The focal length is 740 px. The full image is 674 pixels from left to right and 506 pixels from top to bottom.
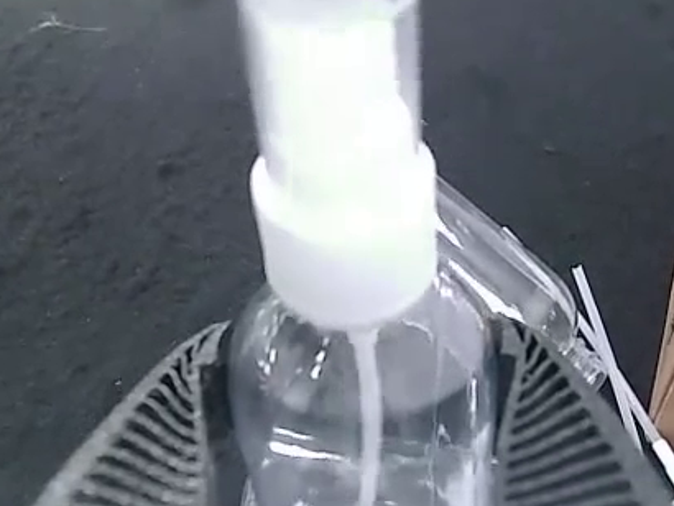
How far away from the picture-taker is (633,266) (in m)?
0.268

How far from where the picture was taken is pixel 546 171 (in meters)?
0.295

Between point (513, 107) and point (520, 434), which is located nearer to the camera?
point (520, 434)

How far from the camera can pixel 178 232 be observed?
29.7 cm

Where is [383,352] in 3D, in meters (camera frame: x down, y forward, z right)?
(0.014, 0.107, 0.007)

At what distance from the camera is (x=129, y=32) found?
37.2 cm

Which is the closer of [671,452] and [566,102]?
[671,452]

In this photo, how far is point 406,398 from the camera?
0.362 feet

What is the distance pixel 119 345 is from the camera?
27.2 cm

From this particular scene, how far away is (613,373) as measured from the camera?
241 millimetres

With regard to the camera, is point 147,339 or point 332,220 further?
point 147,339

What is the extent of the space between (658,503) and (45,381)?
22.9cm

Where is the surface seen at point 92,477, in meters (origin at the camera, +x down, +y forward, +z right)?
(0.027, 0.095, -0.029)

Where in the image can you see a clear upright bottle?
[362, 434]

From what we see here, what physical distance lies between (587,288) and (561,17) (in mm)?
150

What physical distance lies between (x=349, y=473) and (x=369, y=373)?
0.75 inches

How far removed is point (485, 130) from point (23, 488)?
212 millimetres

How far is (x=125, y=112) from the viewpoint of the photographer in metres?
0.337
